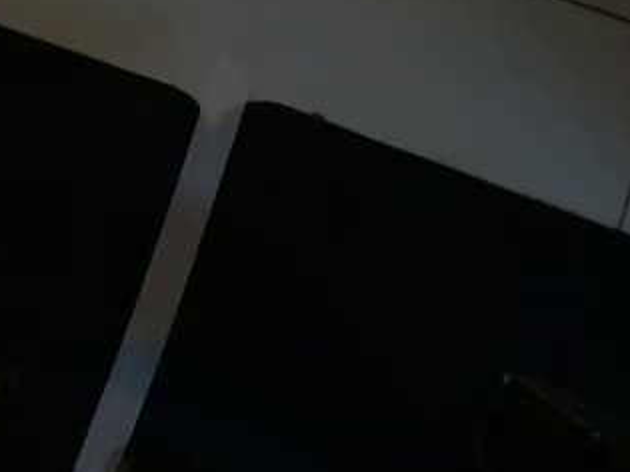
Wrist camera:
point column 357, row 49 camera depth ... 59.2 cm
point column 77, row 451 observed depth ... 50.6 cm
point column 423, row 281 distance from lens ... 57.4 cm
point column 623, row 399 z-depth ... 59.6 cm
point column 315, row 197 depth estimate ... 56.5 cm
